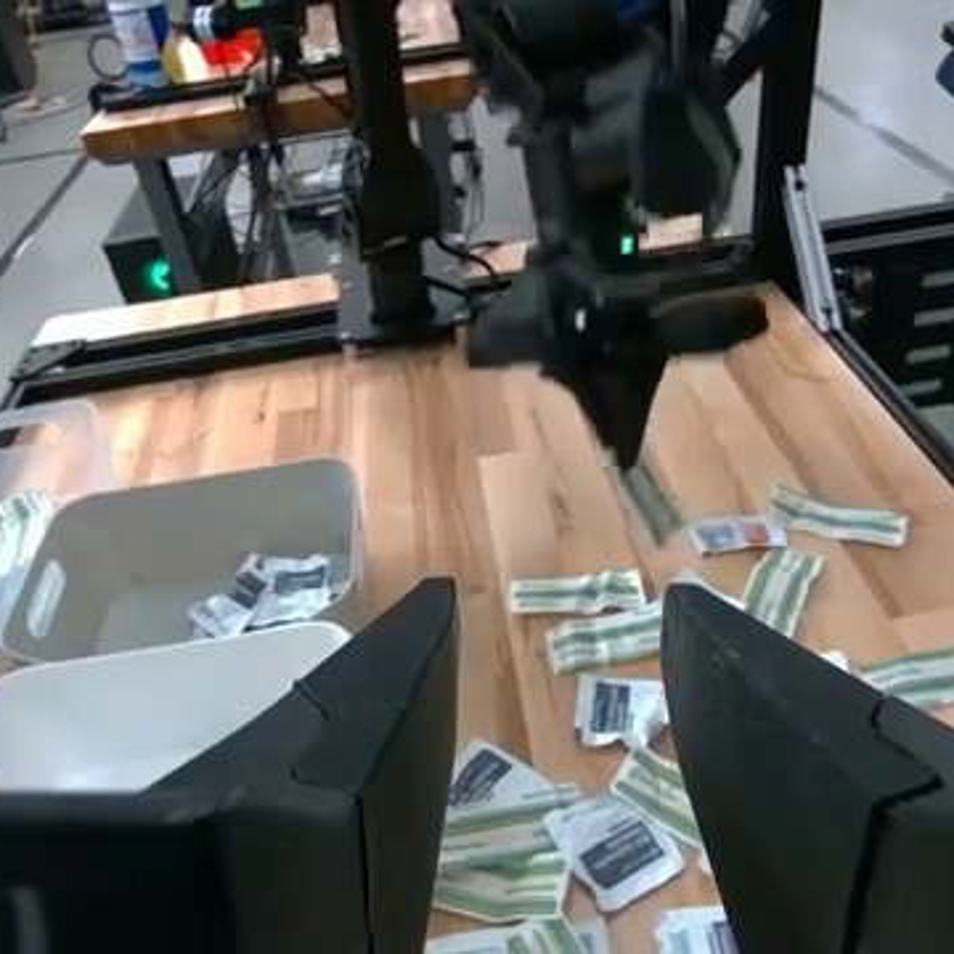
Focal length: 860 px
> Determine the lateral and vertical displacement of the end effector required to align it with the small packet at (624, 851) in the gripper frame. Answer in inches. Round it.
Right by 2 inches, down by 10 inches
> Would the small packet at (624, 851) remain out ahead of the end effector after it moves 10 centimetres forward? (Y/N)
Y
